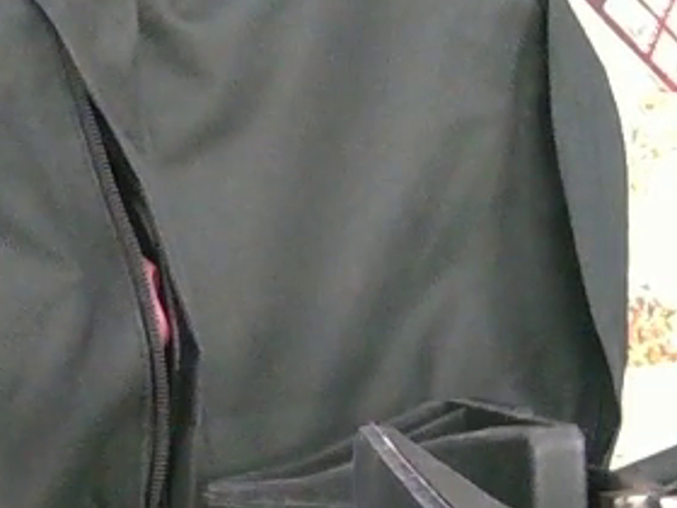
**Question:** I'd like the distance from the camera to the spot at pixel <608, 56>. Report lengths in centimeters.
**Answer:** 49.4 centimeters from the camera.

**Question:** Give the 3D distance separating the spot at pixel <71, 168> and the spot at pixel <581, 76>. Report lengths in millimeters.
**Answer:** That's roughly 209 millimeters.

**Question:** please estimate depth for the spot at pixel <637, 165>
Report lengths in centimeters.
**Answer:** Roughly 49.5 centimeters.

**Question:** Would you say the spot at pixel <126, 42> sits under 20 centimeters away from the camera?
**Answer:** no

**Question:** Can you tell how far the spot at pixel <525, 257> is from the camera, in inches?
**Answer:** The camera is 15.2 inches from the spot at pixel <525, 257>.

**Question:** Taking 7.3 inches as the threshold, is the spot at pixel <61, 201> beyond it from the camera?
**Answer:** yes

